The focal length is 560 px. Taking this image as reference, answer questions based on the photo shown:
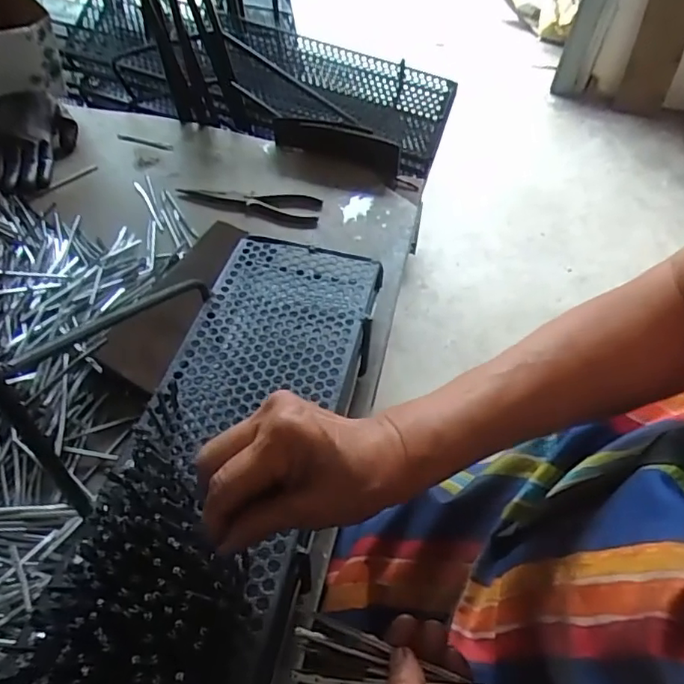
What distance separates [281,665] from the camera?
38.8cm

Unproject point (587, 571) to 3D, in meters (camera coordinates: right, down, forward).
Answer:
(0.127, 0.119, 0.292)

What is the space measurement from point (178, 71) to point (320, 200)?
292 mm

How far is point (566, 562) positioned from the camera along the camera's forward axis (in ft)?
1.016

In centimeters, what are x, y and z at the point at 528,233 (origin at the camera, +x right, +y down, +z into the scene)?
(52.6, -30.7, 158.4)

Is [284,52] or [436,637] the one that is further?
[284,52]

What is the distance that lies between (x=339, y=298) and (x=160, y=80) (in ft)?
1.973

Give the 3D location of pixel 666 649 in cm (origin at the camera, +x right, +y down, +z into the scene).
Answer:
(13.2, 12.5, 22.8)

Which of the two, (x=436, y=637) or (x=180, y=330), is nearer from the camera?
(x=436, y=637)

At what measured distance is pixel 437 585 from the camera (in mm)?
425

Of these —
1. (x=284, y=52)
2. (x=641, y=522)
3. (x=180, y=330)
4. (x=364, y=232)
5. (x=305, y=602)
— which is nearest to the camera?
(x=641, y=522)

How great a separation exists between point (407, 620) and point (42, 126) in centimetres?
80.6

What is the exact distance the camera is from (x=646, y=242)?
1545 mm

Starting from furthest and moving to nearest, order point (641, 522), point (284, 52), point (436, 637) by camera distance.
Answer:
point (284, 52) > point (436, 637) > point (641, 522)

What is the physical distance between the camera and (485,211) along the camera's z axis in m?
1.724

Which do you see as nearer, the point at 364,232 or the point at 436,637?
the point at 436,637

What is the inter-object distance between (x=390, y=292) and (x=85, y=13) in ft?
4.216

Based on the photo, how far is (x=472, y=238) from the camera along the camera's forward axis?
5.046ft

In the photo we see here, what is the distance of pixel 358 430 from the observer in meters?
0.313

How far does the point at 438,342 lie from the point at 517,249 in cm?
45.5

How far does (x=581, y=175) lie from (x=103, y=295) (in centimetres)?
167.4

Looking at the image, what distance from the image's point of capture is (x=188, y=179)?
75.8 cm

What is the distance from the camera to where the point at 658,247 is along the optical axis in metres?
1.530
